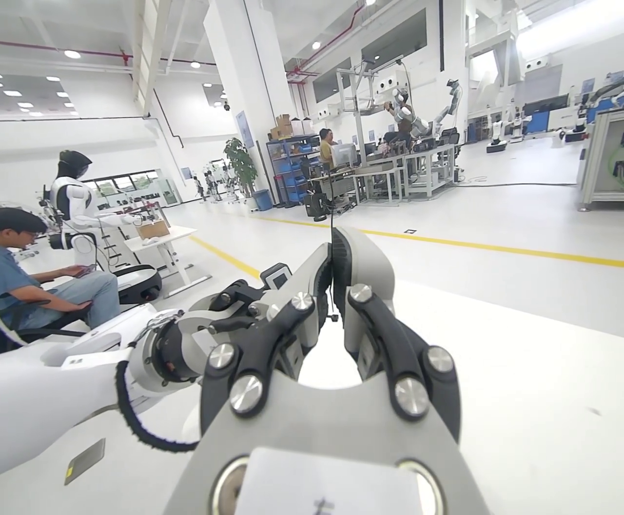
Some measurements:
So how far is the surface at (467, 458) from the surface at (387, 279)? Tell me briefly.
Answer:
About 36 cm apart.
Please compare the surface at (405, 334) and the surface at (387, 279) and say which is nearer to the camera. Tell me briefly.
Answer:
The surface at (405, 334) is the nearer one.
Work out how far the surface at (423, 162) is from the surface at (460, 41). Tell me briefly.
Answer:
Best guess: 337 cm.
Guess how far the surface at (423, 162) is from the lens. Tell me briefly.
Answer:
I'd say 402 cm.
